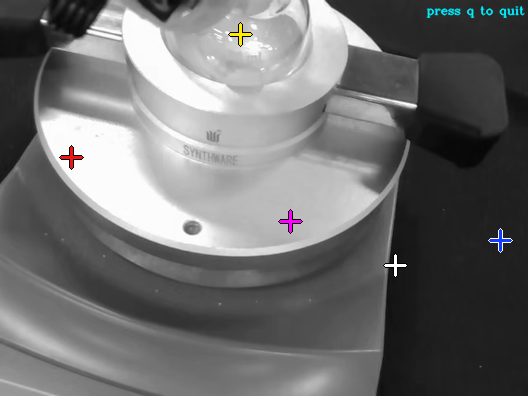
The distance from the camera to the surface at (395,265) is 271 millimeters.
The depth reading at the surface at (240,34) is 158 millimeters.
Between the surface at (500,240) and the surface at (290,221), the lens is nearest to the surface at (290,221).
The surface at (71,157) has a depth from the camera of 172 millimeters.
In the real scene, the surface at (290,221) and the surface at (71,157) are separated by 77 millimeters, point to point.
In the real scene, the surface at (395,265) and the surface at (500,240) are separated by 68 millimeters, point to point.
